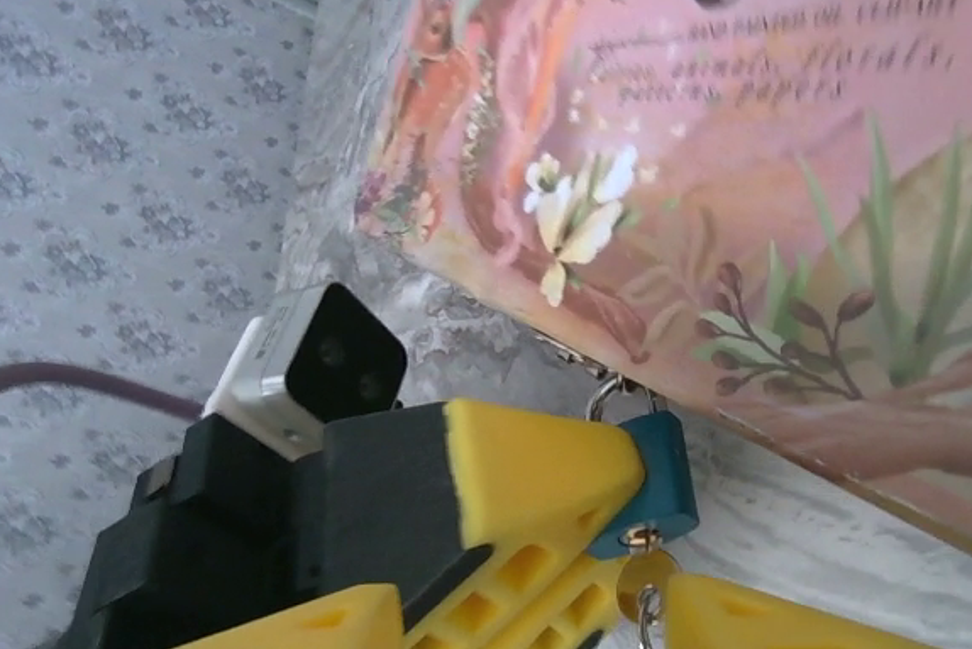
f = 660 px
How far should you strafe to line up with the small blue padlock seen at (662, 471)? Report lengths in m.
Right by 0.025 metres.
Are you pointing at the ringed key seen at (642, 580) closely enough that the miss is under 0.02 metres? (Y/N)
N.
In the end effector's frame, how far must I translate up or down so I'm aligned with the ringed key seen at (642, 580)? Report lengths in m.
Down by 0.024 metres.
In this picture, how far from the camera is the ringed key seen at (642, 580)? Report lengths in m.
0.132 metres.
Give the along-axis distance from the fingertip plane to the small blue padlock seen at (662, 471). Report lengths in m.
0.036 metres.
